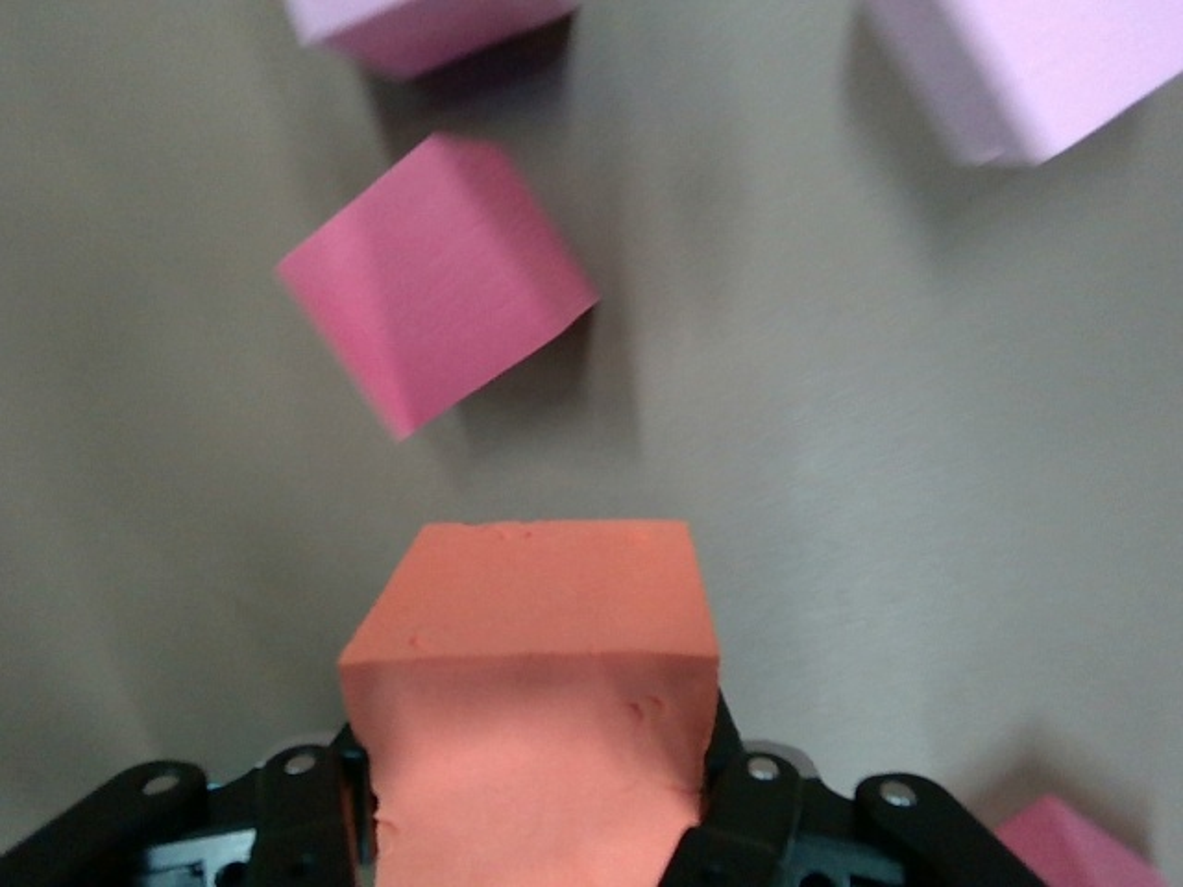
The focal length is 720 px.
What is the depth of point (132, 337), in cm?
27.9
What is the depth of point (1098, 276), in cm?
22.1
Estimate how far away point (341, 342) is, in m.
0.20
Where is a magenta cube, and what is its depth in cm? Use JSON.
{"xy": [435, 279], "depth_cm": 19.4}
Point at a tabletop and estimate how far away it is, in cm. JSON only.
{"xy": [888, 462], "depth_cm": 25.2}
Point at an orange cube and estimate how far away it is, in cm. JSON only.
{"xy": [529, 695], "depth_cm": 11.1}
